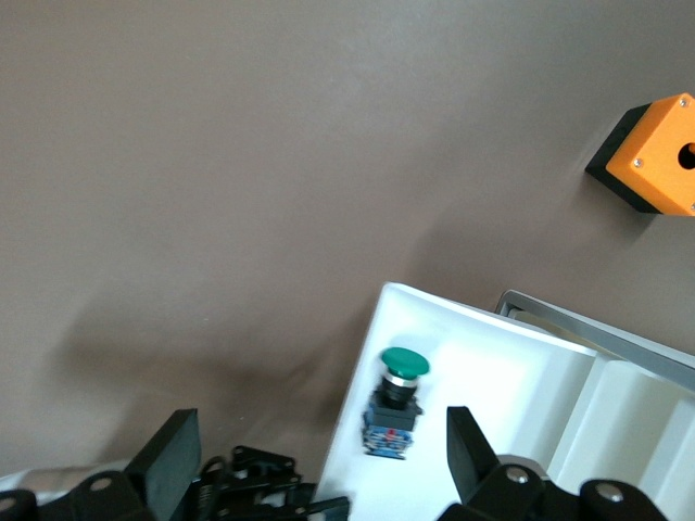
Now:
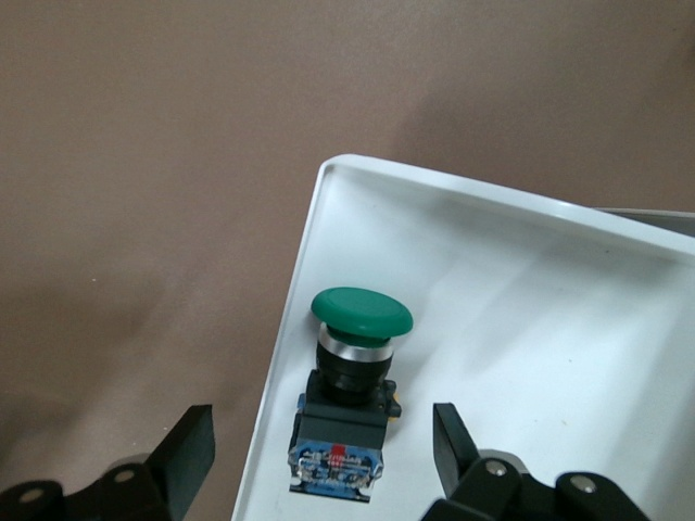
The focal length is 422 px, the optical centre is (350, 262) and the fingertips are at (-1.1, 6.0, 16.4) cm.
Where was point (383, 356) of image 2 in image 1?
[415, 384]
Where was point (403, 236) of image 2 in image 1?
[423, 319]
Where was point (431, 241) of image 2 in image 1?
[437, 323]
